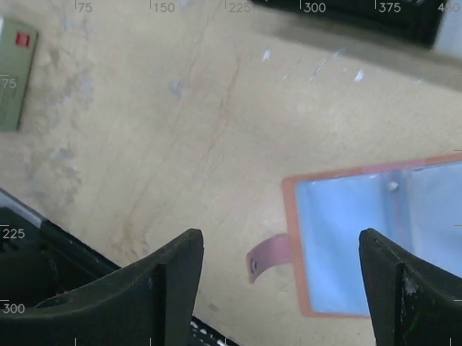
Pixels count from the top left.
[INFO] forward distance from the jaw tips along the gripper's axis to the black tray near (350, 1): 125 mm.
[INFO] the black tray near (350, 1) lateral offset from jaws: 38 mm right.
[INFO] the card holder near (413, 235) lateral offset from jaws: 84 mm right.
